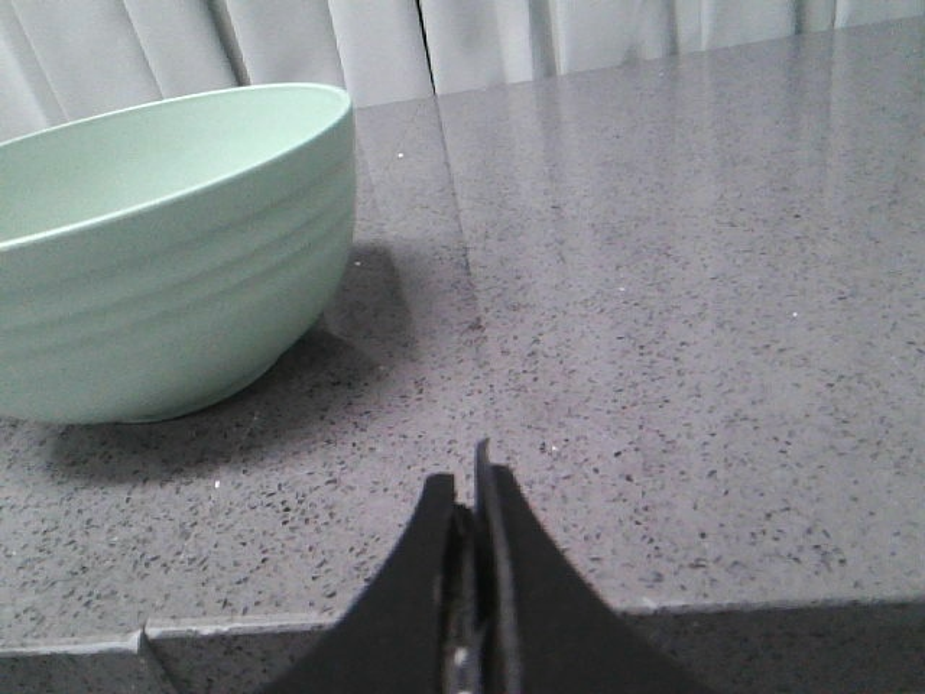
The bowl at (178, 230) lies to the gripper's left.
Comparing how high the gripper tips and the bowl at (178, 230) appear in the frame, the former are lower.
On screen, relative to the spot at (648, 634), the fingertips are higher.
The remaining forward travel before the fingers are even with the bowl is 4.2 in.
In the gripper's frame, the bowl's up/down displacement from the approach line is 1.0 in up.
